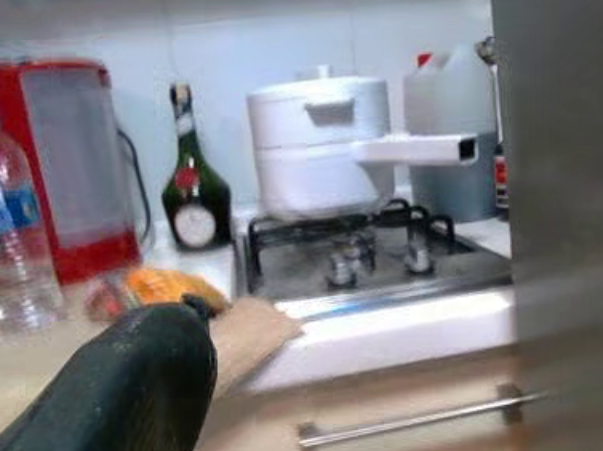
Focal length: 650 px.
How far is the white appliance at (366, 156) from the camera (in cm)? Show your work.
Physical span ≈ 16.7 cm
Edges: (355, 77), (374, 208)
Apparent span = sqrt((374 - 355)^2 + (208 - 77)^2) = 132 px
Distance = focal length * physical span / apparent span = 650 * 16.7 / 132 = 82.2 cm
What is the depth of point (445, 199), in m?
0.87
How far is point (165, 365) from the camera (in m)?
0.08
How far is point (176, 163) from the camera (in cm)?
100.3
